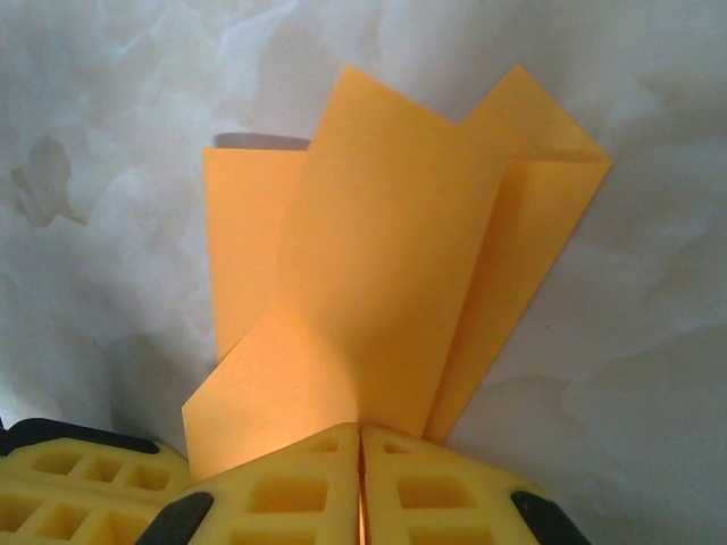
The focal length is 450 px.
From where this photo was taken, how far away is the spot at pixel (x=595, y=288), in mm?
About 64 mm from the camera.
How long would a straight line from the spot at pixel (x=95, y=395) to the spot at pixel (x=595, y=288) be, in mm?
Looks like 160 mm.
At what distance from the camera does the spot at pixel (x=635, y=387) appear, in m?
0.064 m, roughly.
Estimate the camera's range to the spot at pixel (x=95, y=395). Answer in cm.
Its depth is about 15.4 cm.
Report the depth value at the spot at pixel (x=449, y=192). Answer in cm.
It's about 6.8 cm away.
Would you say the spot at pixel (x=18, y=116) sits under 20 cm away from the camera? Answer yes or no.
yes
